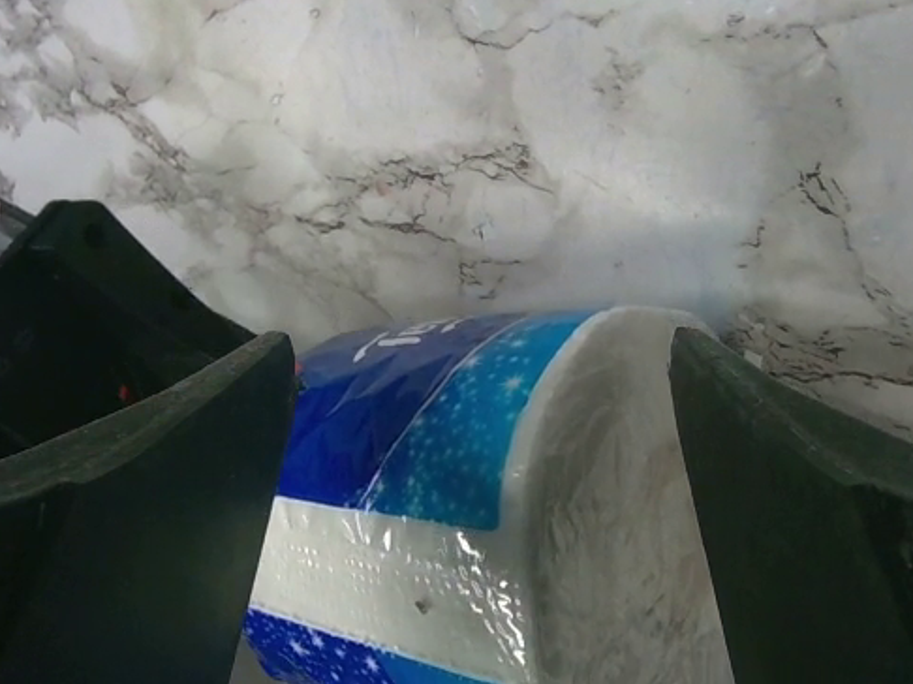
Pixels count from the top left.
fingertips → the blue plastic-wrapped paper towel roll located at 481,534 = 36mm
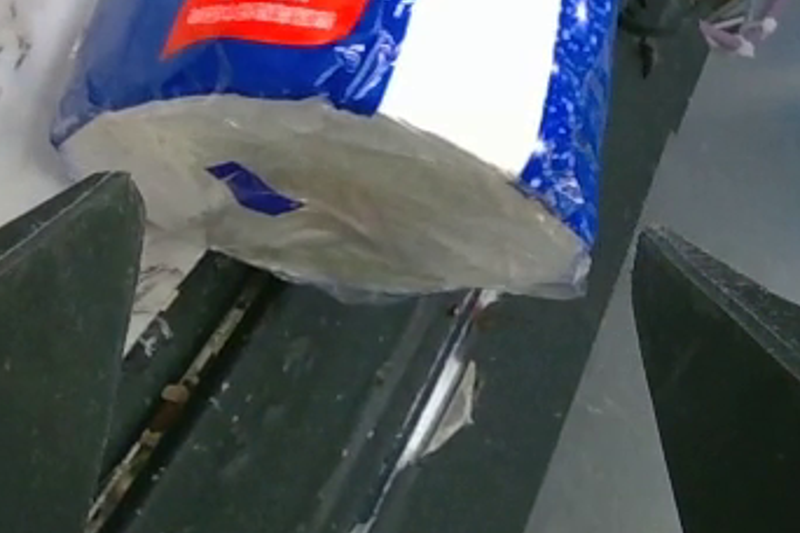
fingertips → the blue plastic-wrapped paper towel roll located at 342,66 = 32mm
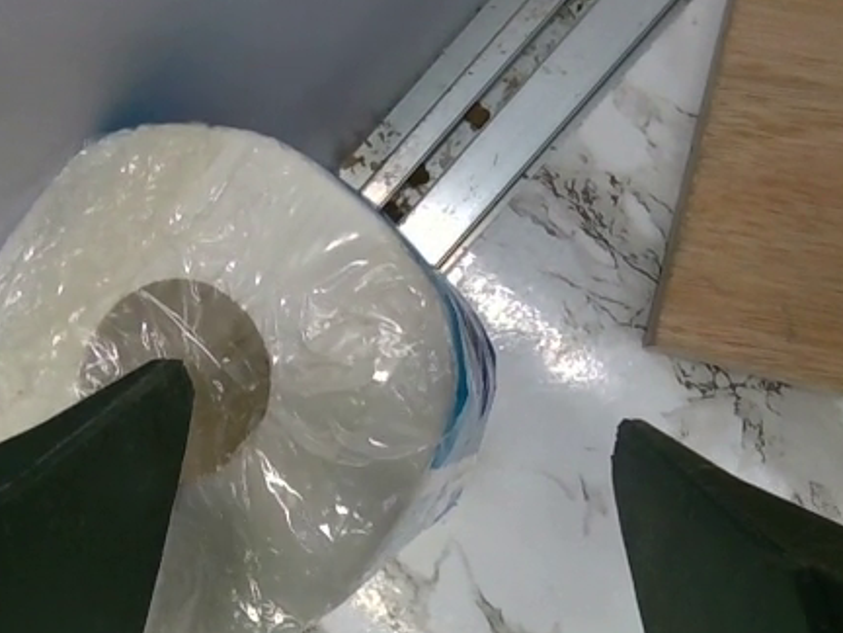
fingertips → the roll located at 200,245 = 55mm
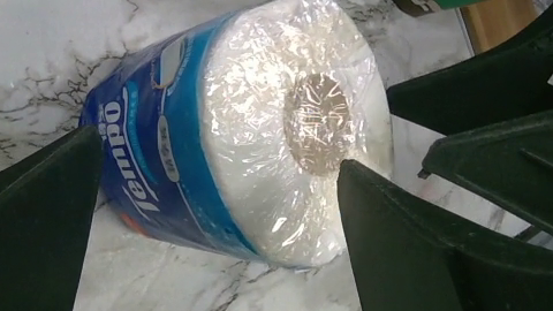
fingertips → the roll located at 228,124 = 16mm
